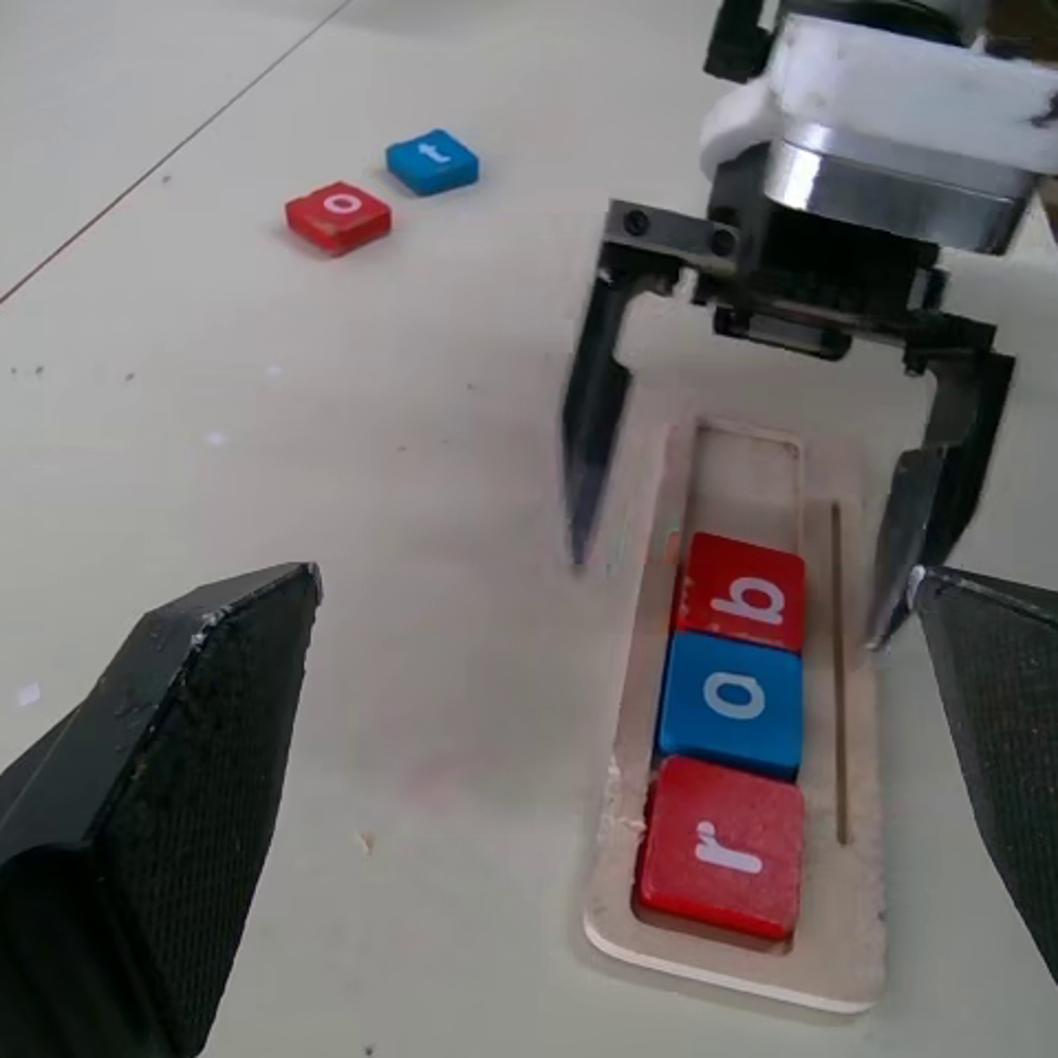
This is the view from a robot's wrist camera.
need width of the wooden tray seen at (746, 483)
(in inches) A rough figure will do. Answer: 2
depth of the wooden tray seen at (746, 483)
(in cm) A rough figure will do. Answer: 25
